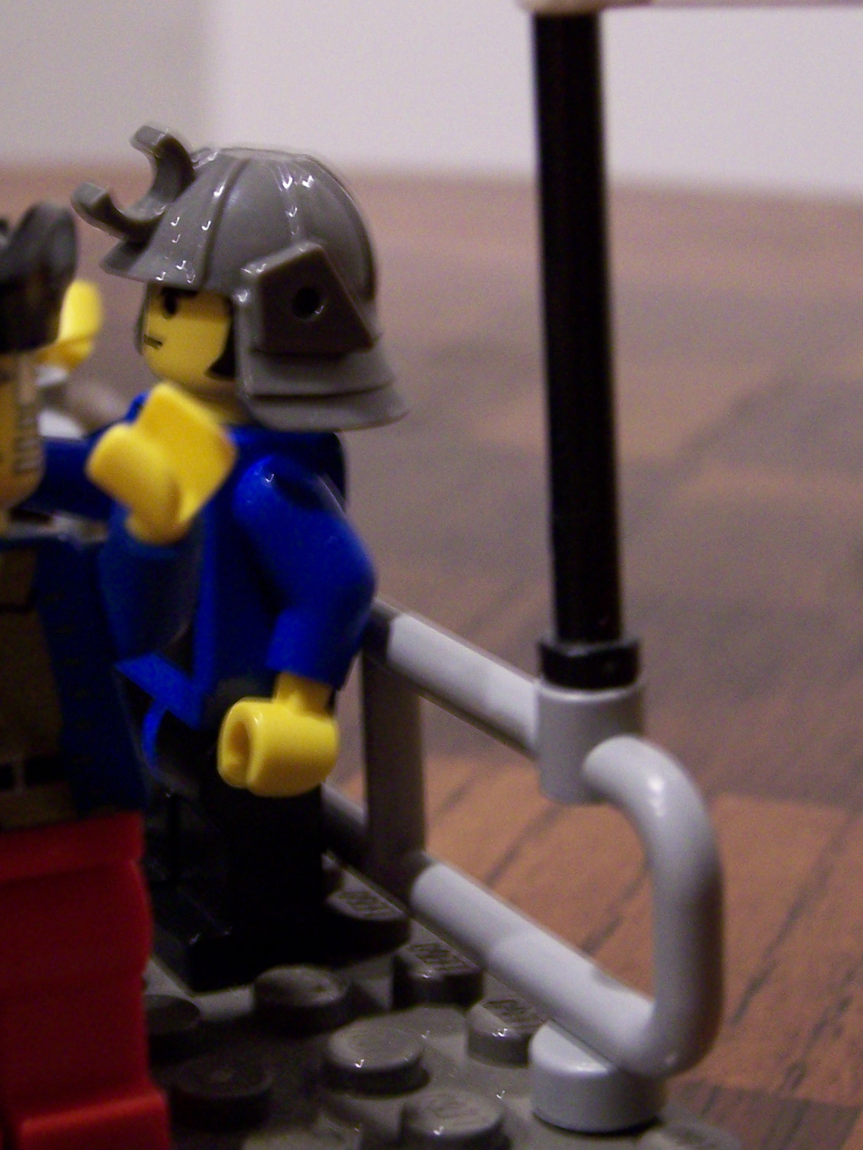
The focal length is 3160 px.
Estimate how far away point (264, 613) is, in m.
0.155
